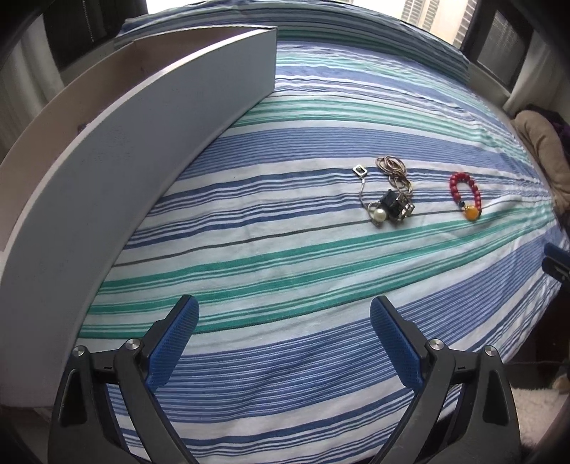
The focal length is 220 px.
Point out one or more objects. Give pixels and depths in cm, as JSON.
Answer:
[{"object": "striped bedsheet", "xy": [285, 257], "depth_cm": 17.3}]

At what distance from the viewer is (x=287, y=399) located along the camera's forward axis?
0.12 metres

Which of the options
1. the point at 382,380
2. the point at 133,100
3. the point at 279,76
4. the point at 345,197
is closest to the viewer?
the point at 133,100

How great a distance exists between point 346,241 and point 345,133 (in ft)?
0.49

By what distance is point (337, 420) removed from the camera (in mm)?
118

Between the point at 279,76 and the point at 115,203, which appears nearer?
the point at 115,203

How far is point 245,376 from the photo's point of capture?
0.13 meters

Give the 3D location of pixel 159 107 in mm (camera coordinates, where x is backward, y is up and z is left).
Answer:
(-133, 102, 98)

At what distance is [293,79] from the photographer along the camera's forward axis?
0.30m

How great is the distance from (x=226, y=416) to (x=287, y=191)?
0.644 ft

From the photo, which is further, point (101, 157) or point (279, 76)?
point (279, 76)

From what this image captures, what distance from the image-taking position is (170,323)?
3.25 inches

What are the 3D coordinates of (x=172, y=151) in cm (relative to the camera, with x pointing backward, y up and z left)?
(-17.5, 7.9, 10.2)

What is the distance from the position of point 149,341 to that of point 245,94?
0.27m

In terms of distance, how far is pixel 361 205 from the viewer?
0.20 meters

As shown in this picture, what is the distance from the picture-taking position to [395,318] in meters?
0.09

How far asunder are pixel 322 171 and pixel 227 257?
0.409 feet

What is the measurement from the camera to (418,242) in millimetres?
186
